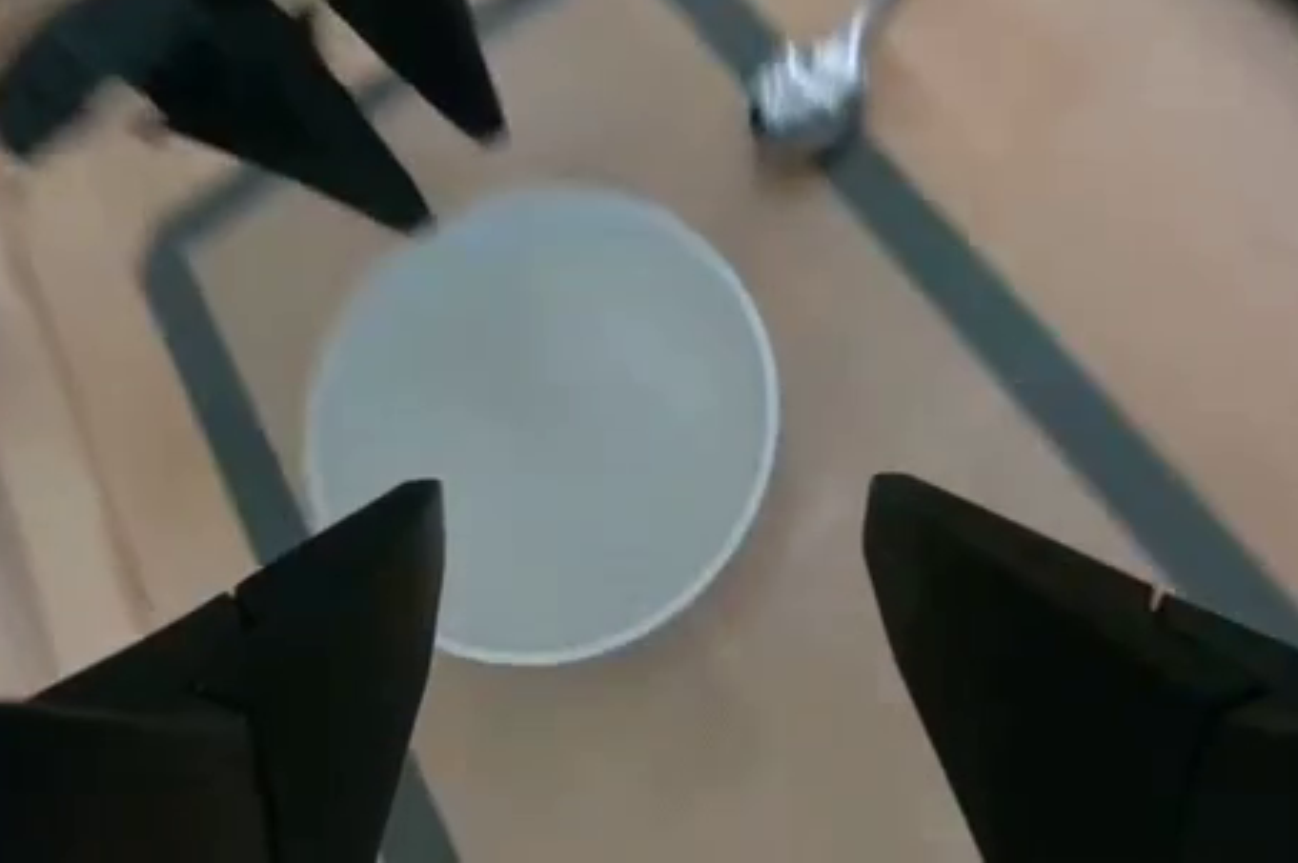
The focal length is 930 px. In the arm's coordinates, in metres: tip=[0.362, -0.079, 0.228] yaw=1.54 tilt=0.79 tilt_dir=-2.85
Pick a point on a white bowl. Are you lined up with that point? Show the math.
White bowl: at (547, 375)
Spot straight below the gripper: (799, 648)
Gap right in the image ≈ -0.079 m
Gap up in the image ≈ 0.096 m
Image right, in the arm's axes = (cos(yaw), sin(yaw)) = (cos(1.54), sin(1.54)) = (0.031, 1.000)
Image up, in the arm's axes = (-sin(yaw), cos(yaw)) = (-1.000, 0.031)
Move = gap right × image right + gap up × image up = -0.079 × (0.031, 1.000) + 0.096 × (-1.000, 0.031) = (-0.098, -0.076) m
Goal = tip + move = (0.362, -0.079) + (-0.098, -0.076) = (0.264, -0.155) m
Length of the move = √((-0.098)² + (-0.076)²) = 0.124 m
Lined up (within 0.02 m)? 0.124 ≥ 0.02, so no
